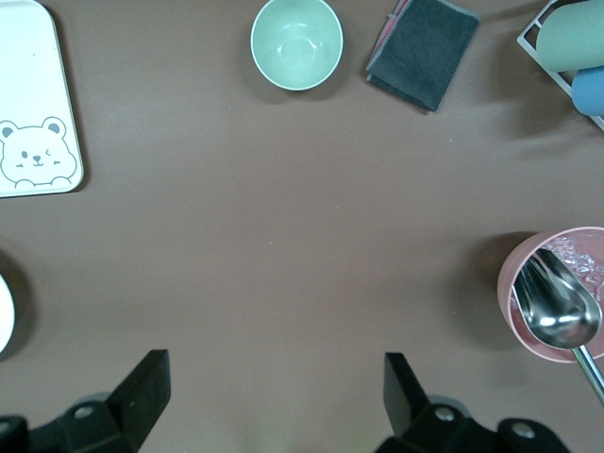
Can you tell how far point 329,266 is from the camera?

As far as I can tell, point 329,266 is 576mm from the camera.

Camera-to-point 211,437 range?

Point 211,437 is at a depth of 632mm.

Estimate depth: point 161,402.

The depth of point 161,402 is 142mm.

Estimate depth: point 477,92.

The depth at point 477,92 is 527mm.

